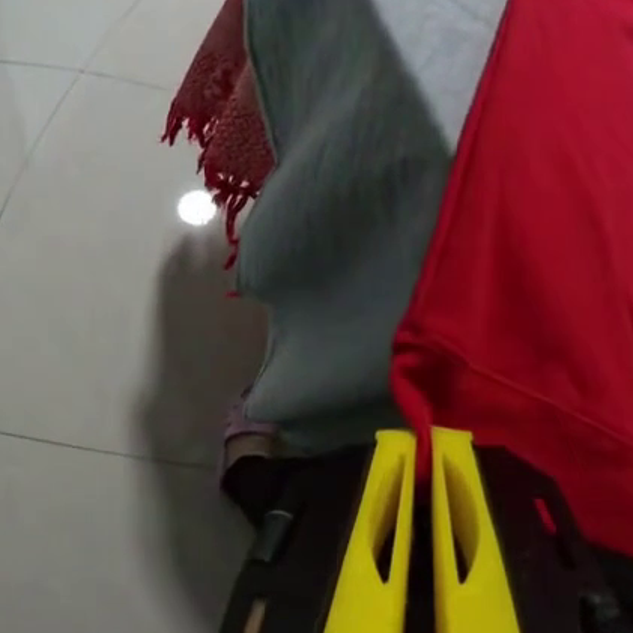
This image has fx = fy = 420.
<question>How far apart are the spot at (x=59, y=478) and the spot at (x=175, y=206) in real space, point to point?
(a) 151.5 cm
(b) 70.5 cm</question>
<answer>b</answer>
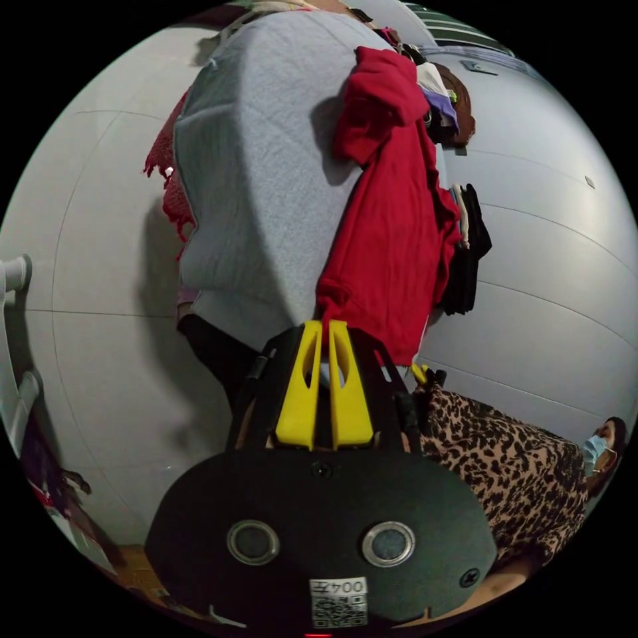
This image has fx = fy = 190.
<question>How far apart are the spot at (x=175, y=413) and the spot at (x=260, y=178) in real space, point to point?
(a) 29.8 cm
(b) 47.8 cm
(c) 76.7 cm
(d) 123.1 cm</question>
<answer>d</answer>
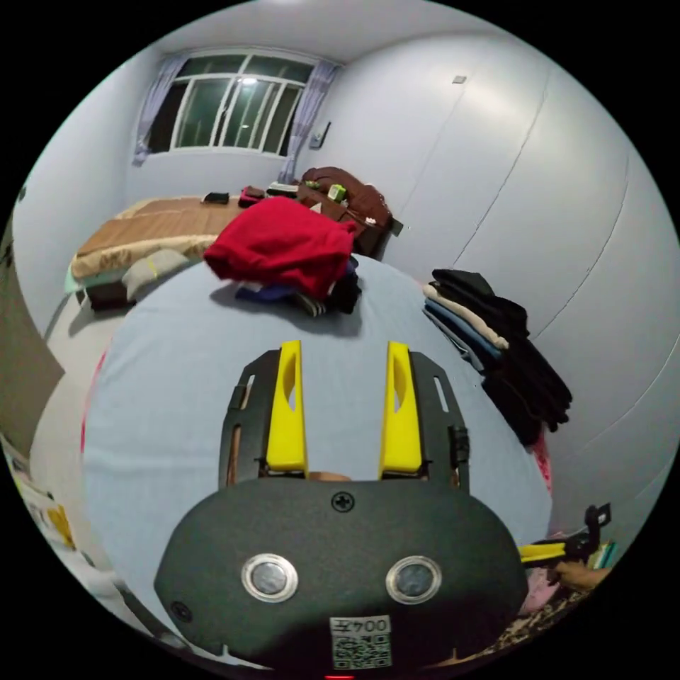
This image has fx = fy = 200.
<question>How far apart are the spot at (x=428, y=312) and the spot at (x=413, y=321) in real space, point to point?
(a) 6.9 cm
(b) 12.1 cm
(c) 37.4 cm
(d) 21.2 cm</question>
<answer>b</answer>
